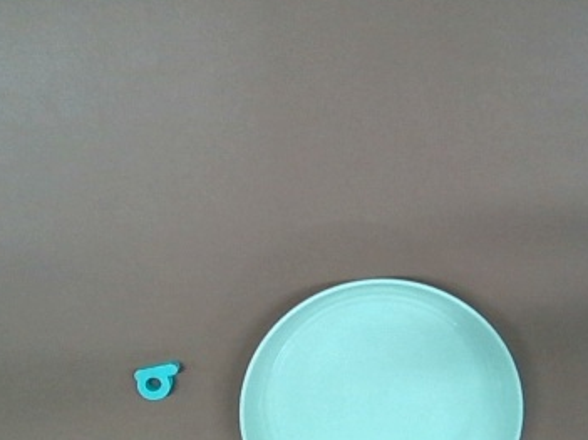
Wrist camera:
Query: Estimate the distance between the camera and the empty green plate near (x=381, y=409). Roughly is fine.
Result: ~0.47 metres.
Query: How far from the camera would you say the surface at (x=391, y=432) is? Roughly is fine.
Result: ~0.47 metres.
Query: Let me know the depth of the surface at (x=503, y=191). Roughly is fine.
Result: ~0.44 metres.
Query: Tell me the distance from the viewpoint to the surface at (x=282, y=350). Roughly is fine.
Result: ~0.46 metres.
